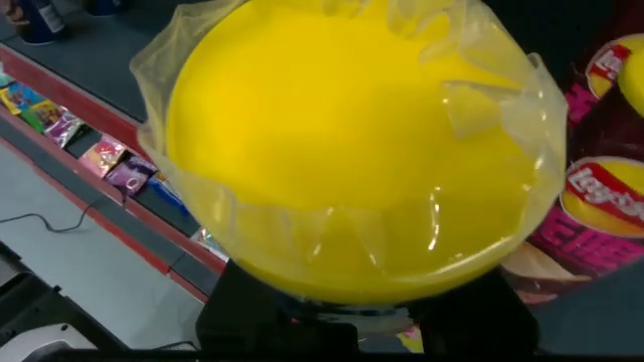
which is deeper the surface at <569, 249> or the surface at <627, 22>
the surface at <627, 22>
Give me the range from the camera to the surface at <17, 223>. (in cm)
136.1 cm
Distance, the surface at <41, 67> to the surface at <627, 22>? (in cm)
65.0 cm
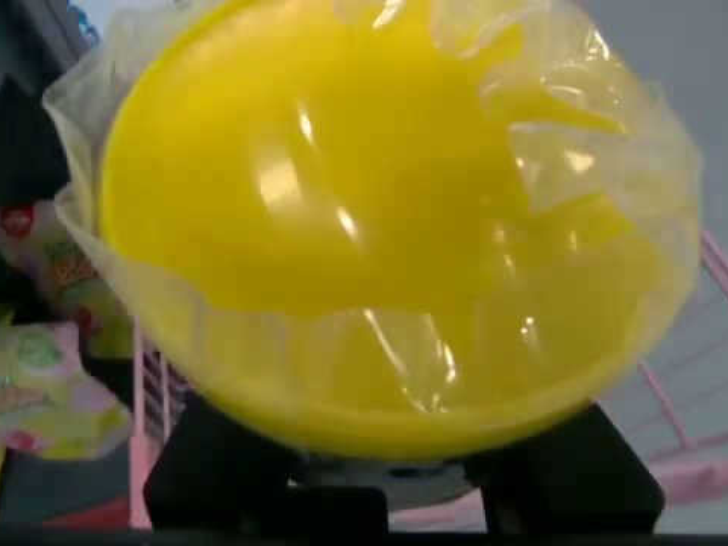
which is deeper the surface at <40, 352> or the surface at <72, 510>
the surface at <72, 510>
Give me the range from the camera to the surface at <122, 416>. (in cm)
51.1 cm
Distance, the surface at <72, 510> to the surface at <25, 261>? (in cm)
27.3 cm
